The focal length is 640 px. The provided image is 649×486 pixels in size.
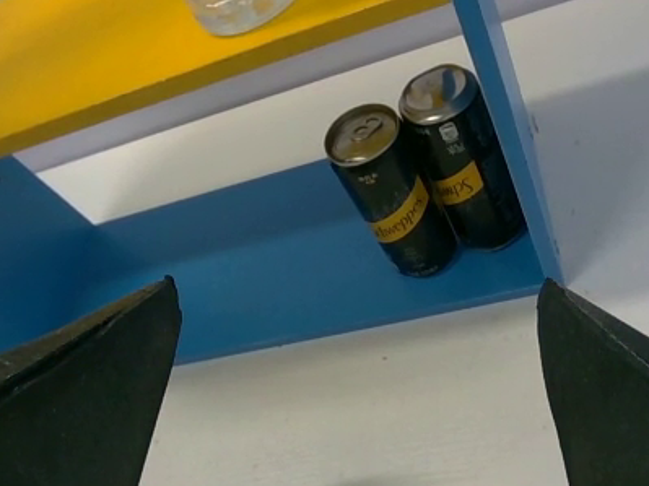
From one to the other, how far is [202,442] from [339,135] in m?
0.28

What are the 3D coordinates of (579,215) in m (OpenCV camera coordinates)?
(0.203, -0.022, 0.495)

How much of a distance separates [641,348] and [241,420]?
46.3cm

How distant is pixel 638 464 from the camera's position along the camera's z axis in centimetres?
8.7

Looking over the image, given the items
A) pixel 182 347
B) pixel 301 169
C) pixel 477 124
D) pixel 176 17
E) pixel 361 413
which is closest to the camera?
pixel 176 17

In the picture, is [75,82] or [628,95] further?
[628,95]

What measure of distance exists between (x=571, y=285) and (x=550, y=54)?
26.7cm

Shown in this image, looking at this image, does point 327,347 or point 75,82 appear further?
point 327,347

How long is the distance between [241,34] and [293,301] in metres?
0.28

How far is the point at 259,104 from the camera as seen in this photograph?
0.78 meters

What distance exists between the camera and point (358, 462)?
46.3cm

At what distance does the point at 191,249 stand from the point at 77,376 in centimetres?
56.5

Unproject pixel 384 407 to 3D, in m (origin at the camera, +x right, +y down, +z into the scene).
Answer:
(0.045, 0.122, 0.478)

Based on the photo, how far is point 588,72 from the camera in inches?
22.78

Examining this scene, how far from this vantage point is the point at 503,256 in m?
0.49

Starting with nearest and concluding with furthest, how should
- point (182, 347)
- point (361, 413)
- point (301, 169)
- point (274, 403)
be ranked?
point (361, 413), point (274, 403), point (182, 347), point (301, 169)

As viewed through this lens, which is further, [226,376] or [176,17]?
[226,376]

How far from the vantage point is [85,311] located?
2.236ft

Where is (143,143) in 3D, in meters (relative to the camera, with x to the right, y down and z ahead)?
(-0.229, -0.127, 0.838)

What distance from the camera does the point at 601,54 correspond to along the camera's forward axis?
58.4 centimetres

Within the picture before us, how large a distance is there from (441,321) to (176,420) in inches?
9.48

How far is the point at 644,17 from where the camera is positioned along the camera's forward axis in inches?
23.12

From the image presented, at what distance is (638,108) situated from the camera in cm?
52.9
